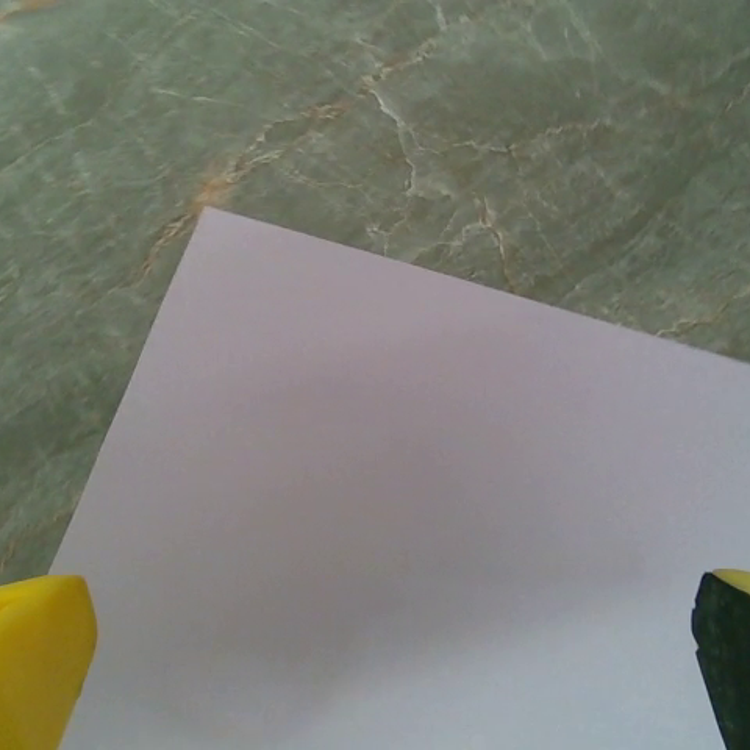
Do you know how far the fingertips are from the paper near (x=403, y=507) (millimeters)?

72 mm.

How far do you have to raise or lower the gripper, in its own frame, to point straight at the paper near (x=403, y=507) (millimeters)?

31 mm down.

